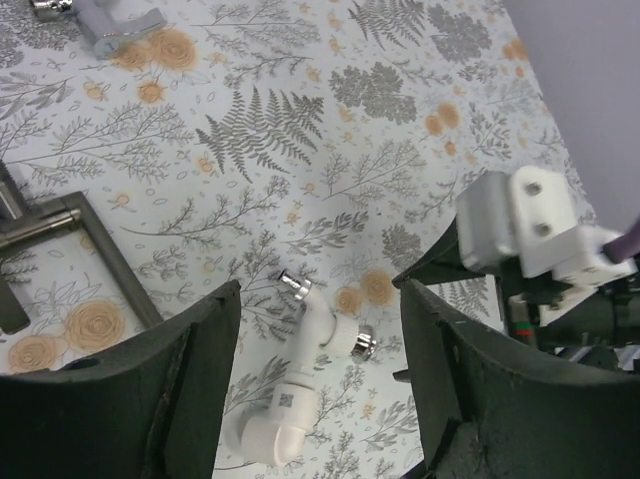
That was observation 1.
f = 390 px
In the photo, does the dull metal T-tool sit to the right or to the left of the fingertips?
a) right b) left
b) left
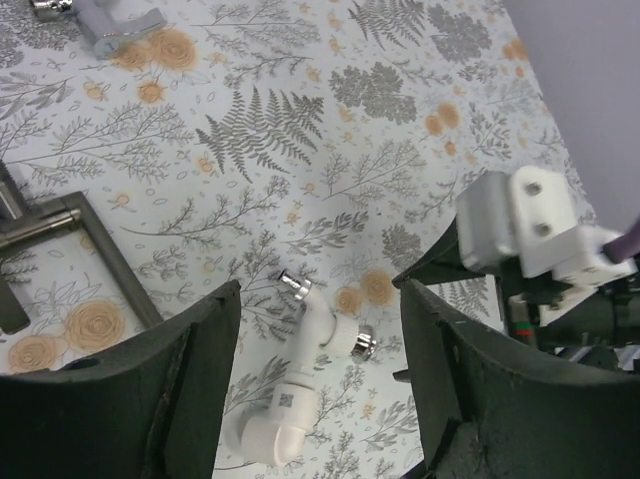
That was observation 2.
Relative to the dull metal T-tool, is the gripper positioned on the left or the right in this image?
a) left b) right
b) right
